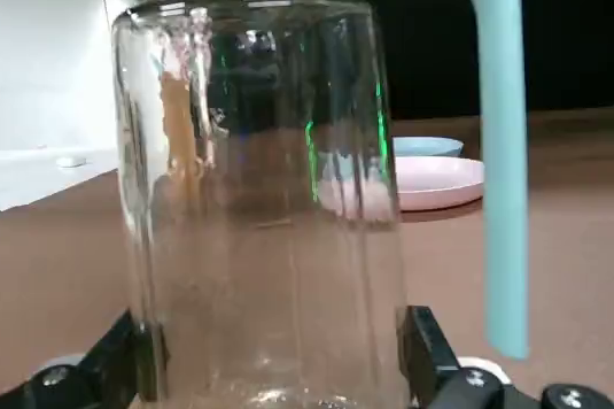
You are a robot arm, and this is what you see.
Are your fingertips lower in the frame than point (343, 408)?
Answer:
No.
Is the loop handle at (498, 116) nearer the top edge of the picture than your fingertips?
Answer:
Yes.
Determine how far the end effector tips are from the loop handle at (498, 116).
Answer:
Something like 10 cm.
